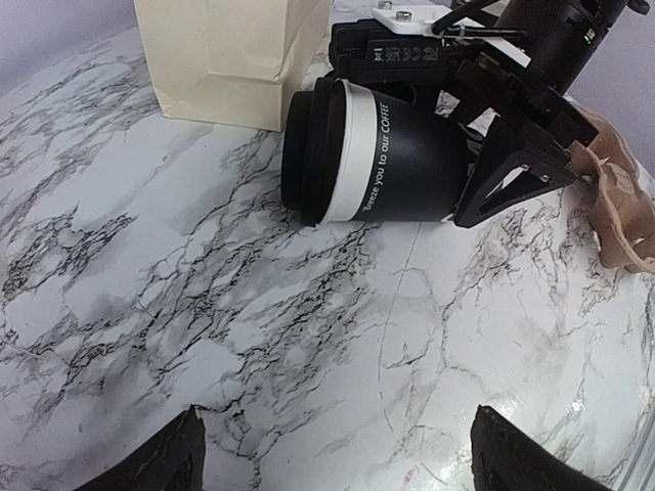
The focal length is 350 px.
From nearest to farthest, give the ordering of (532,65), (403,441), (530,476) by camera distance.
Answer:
(530,476) → (532,65) → (403,441)

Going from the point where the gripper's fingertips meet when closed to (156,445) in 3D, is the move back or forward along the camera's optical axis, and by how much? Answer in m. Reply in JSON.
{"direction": "back", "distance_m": 0.024}

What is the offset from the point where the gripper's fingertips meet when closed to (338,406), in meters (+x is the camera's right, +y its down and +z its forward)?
(0.001, 0.031, 0.083)

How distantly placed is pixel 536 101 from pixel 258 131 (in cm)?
20.6

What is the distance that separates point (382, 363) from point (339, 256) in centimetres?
7.2

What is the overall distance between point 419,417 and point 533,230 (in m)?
0.180

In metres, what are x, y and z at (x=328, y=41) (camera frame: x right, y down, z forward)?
(-0.007, -0.244, 0.350)

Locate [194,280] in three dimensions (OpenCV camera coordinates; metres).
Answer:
(-0.085, 0.017, 0.199)

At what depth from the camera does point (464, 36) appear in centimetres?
12.7

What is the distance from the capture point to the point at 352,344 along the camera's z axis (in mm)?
194

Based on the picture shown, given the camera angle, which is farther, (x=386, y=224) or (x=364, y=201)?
(x=386, y=224)

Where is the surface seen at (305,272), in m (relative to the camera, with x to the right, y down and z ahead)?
(-0.018, 0.012, 0.212)

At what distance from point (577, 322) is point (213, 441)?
0.870 ft

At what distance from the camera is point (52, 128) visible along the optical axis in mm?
246

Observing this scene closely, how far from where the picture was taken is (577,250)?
25.3 centimetres

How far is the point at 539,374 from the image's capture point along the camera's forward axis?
197 millimetres

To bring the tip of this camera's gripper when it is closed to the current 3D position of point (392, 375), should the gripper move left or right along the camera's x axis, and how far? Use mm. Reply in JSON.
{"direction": "right", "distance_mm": 33}

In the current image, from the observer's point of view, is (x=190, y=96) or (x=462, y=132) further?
(x=190, y=96)

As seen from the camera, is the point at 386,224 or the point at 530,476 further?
the point at 386,224

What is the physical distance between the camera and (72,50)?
0.314 m

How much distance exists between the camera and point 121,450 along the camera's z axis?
0.476 ft

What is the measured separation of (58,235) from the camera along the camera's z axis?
198 millimetres

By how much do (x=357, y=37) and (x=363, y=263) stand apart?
0.135 metres

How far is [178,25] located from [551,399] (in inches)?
14.11

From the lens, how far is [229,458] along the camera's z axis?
0.155 metres

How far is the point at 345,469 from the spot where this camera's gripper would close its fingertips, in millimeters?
92

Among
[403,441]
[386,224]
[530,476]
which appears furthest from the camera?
[386,224]
